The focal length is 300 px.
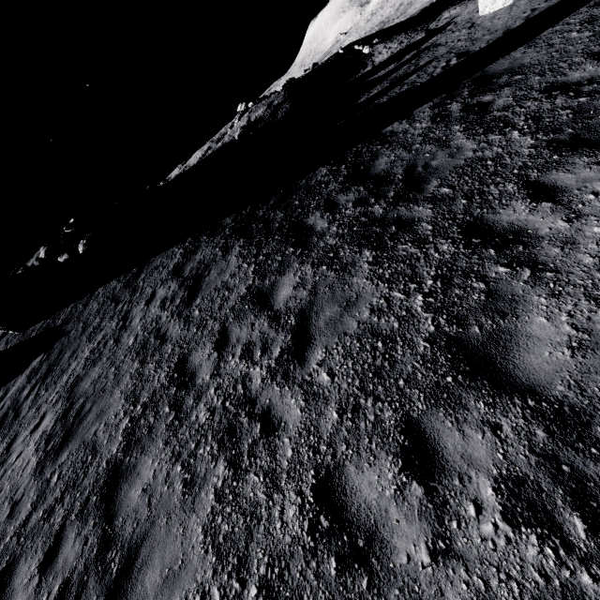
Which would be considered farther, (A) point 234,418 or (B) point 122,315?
(B) point 122,315

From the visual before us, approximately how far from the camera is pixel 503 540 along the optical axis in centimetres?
230

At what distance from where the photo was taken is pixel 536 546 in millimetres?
2197

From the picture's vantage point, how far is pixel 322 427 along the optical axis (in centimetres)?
369

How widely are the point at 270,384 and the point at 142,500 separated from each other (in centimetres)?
252

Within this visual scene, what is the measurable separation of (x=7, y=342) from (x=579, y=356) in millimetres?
18275

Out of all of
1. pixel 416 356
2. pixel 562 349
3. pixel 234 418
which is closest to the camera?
pixel 562 349

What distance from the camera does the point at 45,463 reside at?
629 centimetres

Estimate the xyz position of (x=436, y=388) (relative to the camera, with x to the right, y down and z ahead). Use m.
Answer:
(1.50, 0.98, 3.31)

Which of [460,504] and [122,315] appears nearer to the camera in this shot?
[460,504]

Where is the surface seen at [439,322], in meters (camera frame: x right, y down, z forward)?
(1.77, 0.29, 3.81)

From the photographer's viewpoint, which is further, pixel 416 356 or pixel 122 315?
pixel 122 315

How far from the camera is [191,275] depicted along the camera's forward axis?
8.52m

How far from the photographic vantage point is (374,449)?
10.5ft

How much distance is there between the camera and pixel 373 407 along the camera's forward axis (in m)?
3.52

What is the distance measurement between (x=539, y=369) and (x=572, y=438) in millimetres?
648

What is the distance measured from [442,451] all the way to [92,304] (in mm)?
12131

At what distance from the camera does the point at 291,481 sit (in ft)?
11.4

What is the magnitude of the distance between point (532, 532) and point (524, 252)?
308cm

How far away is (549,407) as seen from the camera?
269 cm

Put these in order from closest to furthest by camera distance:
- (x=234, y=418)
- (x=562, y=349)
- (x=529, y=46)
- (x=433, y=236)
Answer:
(x=562, y=349) → (x=234, y=418) → (x=433, y=236) → (x=529, y=46)

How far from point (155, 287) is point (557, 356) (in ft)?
31.3

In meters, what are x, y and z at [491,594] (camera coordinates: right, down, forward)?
(1.38, 2.12, 2.16)
